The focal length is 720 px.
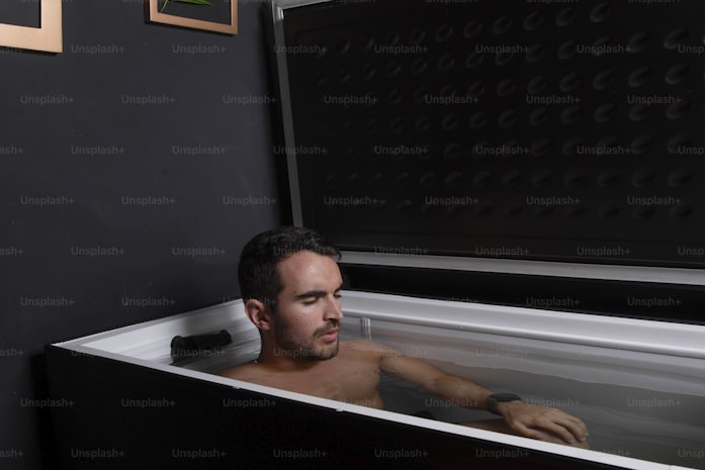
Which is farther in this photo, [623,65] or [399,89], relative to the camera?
[399,89]

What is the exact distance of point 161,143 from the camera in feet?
6.37

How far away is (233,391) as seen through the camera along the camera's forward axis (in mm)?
1205

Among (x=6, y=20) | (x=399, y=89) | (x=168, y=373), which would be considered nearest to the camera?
(x=168, y=373)

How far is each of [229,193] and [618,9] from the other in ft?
3.91

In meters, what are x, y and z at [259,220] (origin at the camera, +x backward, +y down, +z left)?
(-2.25, -0.04, 0.28)

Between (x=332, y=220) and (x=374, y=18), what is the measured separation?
59cm

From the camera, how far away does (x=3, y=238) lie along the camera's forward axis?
163 centimetres

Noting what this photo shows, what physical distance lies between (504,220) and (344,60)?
621 mm

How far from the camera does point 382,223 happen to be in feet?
6.58

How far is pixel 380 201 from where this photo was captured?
1.99 metres

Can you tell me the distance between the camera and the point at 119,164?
1.84 meters

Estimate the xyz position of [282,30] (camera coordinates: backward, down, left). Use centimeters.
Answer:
(-208, -59, 20)

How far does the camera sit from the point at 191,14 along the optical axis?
1983 millimetres

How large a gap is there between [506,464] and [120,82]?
1.38 meters

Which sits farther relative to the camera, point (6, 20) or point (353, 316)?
point (353, 316)

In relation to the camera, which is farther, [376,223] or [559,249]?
[376,223]

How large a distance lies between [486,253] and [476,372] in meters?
0.30

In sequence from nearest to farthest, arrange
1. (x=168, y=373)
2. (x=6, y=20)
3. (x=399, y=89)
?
1. (x=168, y=373)
2. (x=6, y=20)
3. (x=399, y=89)

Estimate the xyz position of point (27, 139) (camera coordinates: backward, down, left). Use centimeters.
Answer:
(-166, -21, 72)

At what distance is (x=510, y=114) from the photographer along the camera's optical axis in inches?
66.7

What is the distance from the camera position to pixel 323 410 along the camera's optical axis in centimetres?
108

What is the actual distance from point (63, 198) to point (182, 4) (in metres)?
0.62
